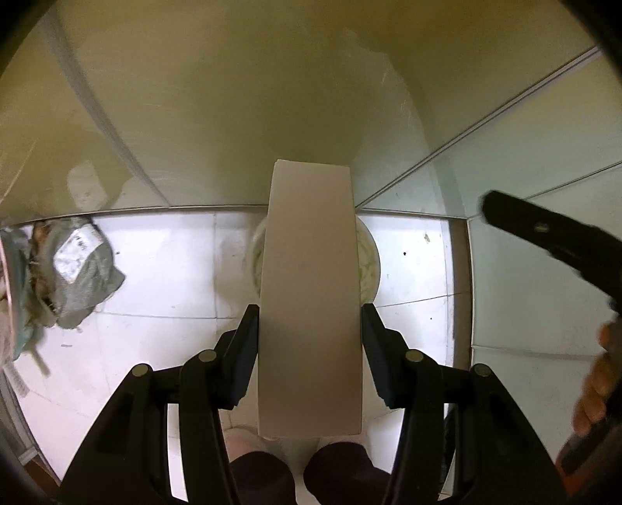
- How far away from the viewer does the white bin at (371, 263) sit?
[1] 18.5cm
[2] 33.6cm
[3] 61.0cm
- 2
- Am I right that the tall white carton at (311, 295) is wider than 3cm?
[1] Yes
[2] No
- 1
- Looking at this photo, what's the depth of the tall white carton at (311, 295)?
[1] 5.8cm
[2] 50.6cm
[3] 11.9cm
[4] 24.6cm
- 3
